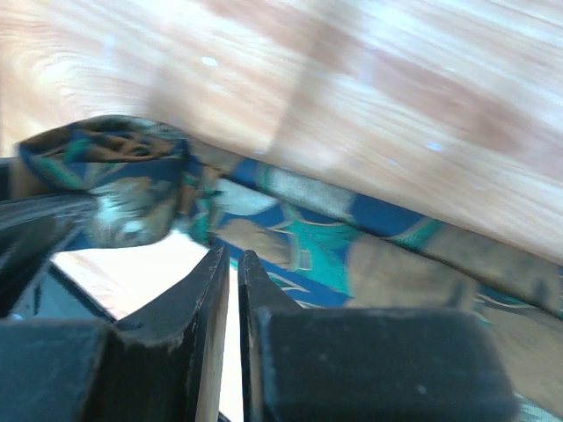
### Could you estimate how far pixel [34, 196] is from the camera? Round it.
15 centimeters

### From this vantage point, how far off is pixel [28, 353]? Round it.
3 centimeters

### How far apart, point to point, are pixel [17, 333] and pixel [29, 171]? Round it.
14 centimeters

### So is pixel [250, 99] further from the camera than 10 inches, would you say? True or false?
false

